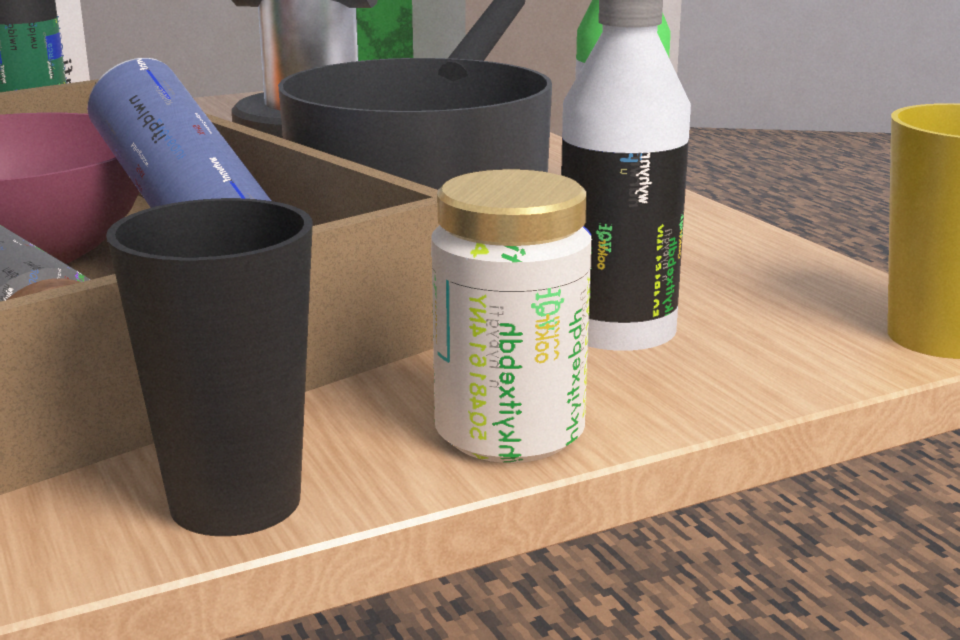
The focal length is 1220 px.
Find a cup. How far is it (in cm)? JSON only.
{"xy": [220, 353], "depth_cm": 41.5}
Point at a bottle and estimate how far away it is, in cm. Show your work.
Position in the image: (630, 176)
Edge pixels: (561, 171), (685, 177)
Apparent span = sqrt((685 - 561)**2 + (177 - 171)**2) = 124 px
Real span ~ 6.0 cm
Distance = focal length * real span / apparent span = 1220 * 6.0 / 124 = 59.0 cm
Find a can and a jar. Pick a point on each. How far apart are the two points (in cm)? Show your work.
Can: pixel (165, 137), depth ~ 63.2 cm
Jar: pixel (510, 313), depth ~ 47.1 cm
Difference in the image plane ~ 19.8 cm
Depth difference = 63.2 - 47.1 = 16.1 cm
Distance = sqrt(difference in the image plane**2 + depth difference**2) = sqrt(19.8**2 + 16.1**2) = 25.5 cm
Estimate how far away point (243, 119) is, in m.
0.950
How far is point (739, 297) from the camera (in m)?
0.677
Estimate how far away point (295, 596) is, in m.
0.447
